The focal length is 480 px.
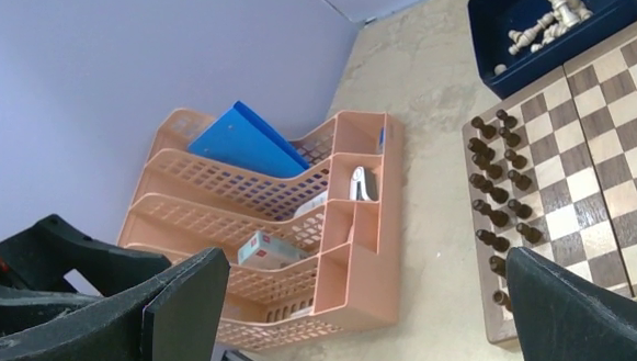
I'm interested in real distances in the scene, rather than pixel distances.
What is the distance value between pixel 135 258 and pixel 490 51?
0.50 metres

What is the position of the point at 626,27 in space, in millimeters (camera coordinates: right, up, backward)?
(322, 160, -472)

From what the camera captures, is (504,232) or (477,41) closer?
(504,232)

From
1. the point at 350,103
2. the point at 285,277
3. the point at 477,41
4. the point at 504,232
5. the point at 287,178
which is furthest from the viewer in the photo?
the point at 350,103

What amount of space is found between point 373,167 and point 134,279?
1.271 ft

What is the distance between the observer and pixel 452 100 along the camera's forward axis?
689mm

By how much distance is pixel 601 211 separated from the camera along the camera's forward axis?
0.41 m

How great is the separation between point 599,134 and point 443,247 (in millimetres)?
223

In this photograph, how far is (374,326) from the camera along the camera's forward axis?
60.1cm

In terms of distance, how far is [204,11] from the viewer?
2.965 ft

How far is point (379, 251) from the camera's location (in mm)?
613

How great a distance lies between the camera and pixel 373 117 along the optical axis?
750mm

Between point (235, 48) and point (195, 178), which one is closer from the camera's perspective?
point (195, 178)

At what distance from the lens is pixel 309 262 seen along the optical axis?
2.168 ft

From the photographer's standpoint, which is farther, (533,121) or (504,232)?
(533,121)

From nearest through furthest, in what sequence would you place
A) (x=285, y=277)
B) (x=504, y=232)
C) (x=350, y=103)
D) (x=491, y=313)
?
(x=491, y=313) < (x=504, y=232) < (x=285, y=277) < (x=350, y=103)

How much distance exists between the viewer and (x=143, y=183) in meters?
0.79

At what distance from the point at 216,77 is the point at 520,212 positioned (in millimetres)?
626

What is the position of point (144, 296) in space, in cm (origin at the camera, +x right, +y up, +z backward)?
(-3.6, -2.5, -10.3)

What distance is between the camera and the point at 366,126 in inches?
30.01

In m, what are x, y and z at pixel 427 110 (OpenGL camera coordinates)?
(0.168, 0.108, -0.728)

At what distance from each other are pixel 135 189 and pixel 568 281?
80.3cm
